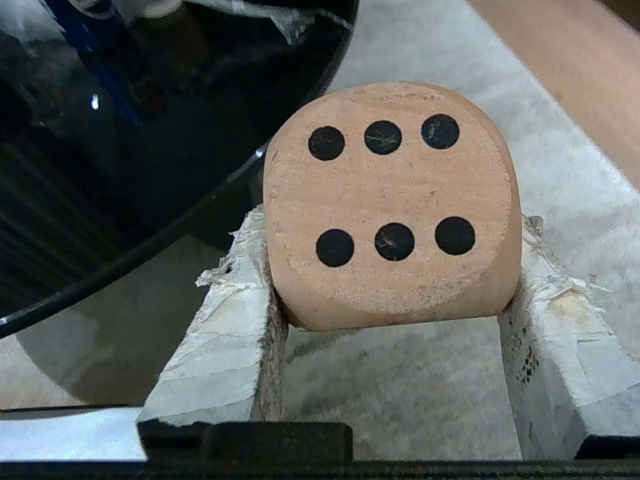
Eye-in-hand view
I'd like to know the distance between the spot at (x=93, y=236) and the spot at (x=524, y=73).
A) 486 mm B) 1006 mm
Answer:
B)
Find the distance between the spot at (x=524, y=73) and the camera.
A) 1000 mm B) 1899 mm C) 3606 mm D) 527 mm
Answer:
A)
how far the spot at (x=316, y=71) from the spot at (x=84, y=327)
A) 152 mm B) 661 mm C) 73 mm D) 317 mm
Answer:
B)
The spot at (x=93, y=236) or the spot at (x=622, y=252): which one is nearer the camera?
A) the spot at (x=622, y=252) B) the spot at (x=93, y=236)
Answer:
B)
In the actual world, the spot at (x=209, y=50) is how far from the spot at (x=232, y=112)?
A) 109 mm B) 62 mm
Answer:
A)
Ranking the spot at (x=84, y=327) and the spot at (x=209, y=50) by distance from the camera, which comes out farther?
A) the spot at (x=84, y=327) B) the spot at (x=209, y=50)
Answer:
A)
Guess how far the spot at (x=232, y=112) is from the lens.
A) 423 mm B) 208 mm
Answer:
A)
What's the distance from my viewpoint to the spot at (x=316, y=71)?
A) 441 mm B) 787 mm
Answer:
A)
